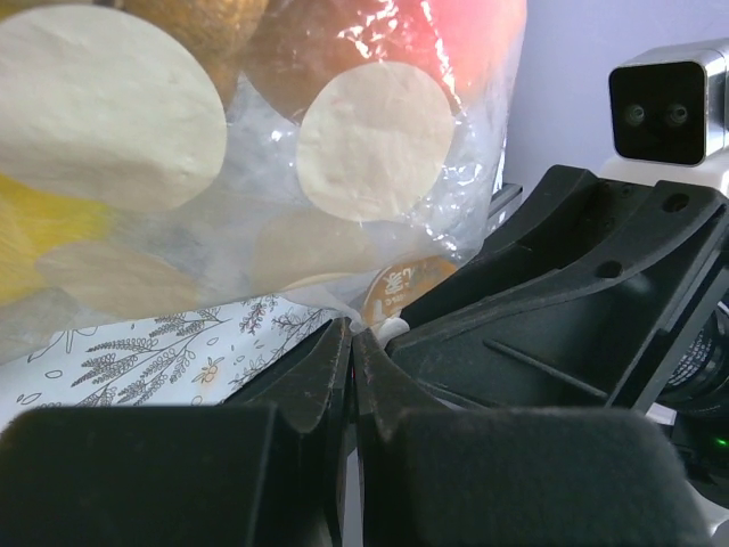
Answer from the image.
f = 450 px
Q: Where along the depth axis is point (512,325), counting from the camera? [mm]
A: approximately 148 millimetres
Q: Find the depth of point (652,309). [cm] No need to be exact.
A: approximately 15 centimetres
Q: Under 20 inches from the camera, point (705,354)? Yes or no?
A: yes
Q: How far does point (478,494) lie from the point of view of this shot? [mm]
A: approximately 29 millimetres
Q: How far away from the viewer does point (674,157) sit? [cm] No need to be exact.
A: approximately 18 centimetres
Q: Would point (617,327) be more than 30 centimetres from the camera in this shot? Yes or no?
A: no
